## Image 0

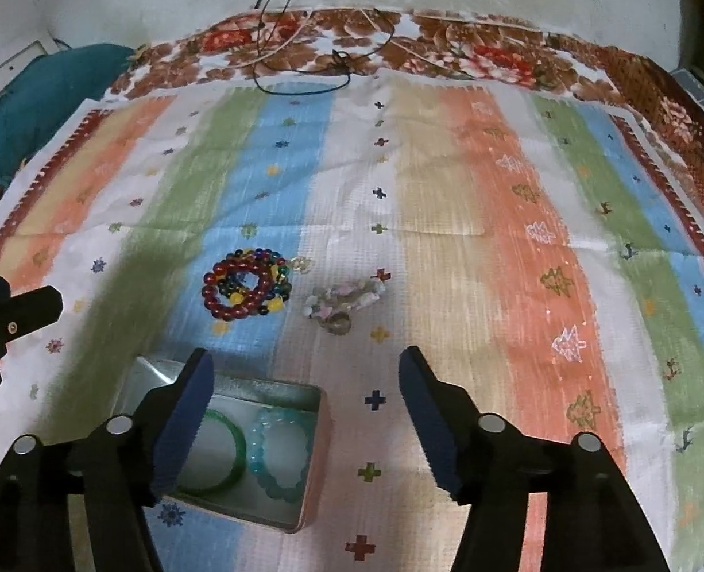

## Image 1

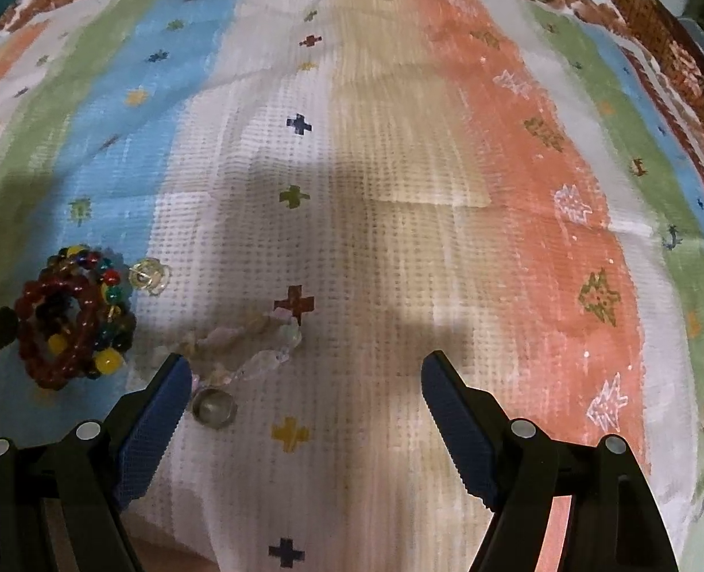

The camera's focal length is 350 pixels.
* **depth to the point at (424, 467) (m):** 0.143
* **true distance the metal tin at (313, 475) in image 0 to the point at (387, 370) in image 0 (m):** 0.109
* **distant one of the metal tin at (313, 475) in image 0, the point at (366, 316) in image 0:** point at (366, 316) in image 0
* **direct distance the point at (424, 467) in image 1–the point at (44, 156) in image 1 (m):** 0.332
